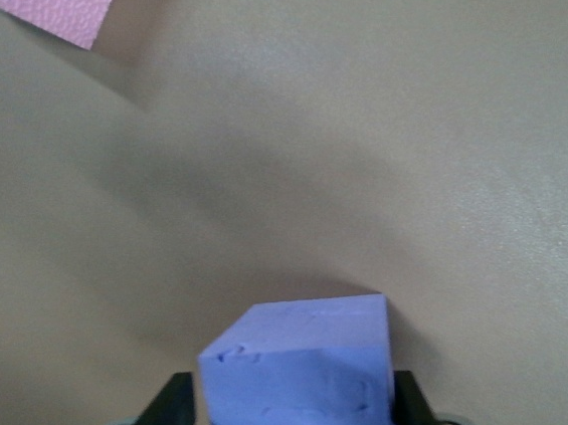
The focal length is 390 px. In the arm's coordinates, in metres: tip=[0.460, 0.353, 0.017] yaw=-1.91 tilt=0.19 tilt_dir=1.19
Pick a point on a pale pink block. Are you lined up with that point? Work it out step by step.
Pale pink block: at (72, 17)
Where the gripper would land: (294, 381)
Offset right in the picture ~ -0.096 m
Offset up in the picture ~ 0.156 m
Picture right, in the arm's axes = (cos(yaw), sin(yaw)) = (cos(-1.91), sin(-1.91)) = (-0.333, -0.943)
Picture up, in the arm's axes = (-sin(yaw), cos(yaw)) = (0.943, -0.333)
Move = offset right * picture right + offset up * picture up = -0.096 * (-0.333, -0.943) + 0.156 * (0.943, -0.333) = (0.179, 0.039) m
Target = tip + move = (0.460, 0.353) + (0.179, 0.039) = (0.639, 0.392) m
Length of the move = sqrt(0.179**2 + 0.039**2) = 0.183 m
Lined up (within 0.02 m)? 0.183 >= 0.02, so no
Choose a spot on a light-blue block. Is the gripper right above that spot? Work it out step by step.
Light-blue block: at (299, 384)
Where the gripper would land: (294, 381)
Offset right in the picture ~ 0.013 m
Offset up in the picture ~ 0.021 m
Picture right, in the arm's axes = (cos(yaw), sin(yaw)) = (cos(-1.91), sin(-1.91)) = (-0.333, -0.943)
Picture up, in the arm's axes = (-sin(yaw), cos(yaw)) = (0.943, -0.333)
Move = offset right * picture right + offset up * picture up = 0.013 * (-0.333, -0.943) + 0.021 * (0.943, -0.333) = (0.015, -0.019) m
Target = tip + move = (0.460, 0.353) + (0.015, -0.019) = (0.475, 0.334) m
Length of the move = sqrt(0.015**2 + (-0.019)**2) = 0.024 m
Lined up (within 0.02 m)? 0.024 >= 0.02, so no
